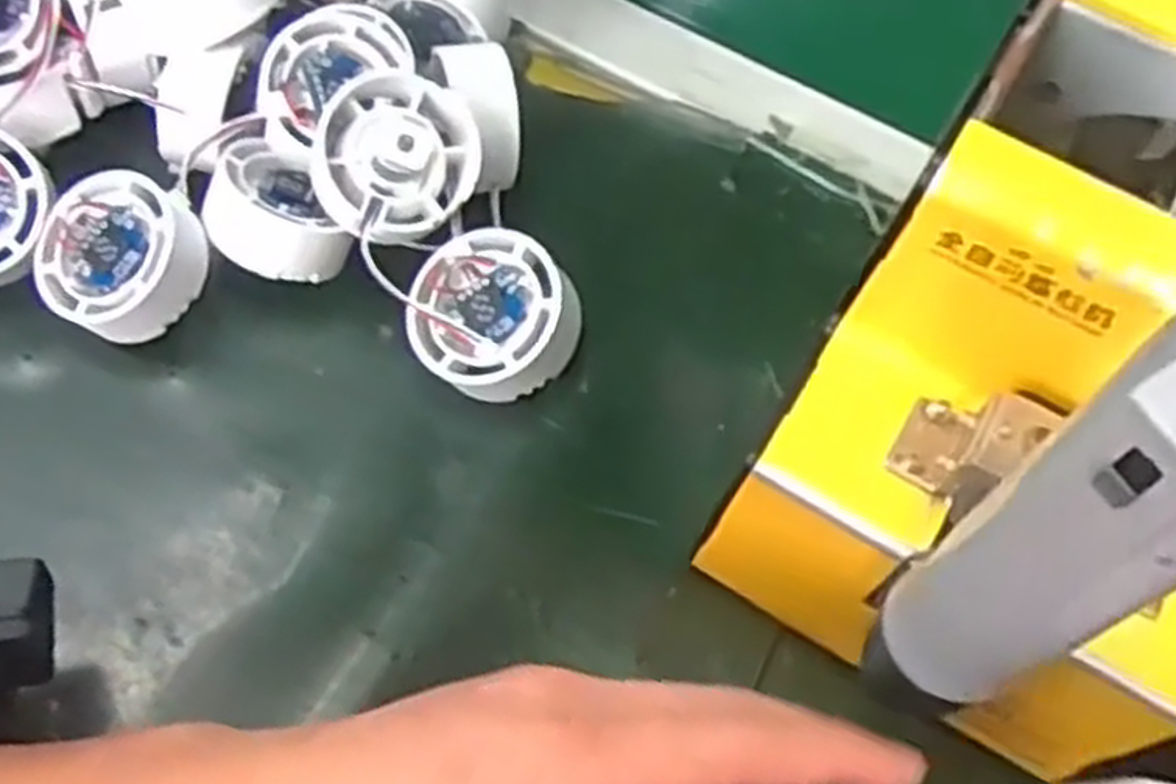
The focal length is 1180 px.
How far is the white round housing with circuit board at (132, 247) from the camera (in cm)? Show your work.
Endpoints: (32, 260), (210, 260)
Real size ≈ 6.2 cm
Size in pixels = 210 − 32 = 178 px
Distance = focal length × real size / size in pixels = 1180 × 6.2 / 178 = 41.1 cm
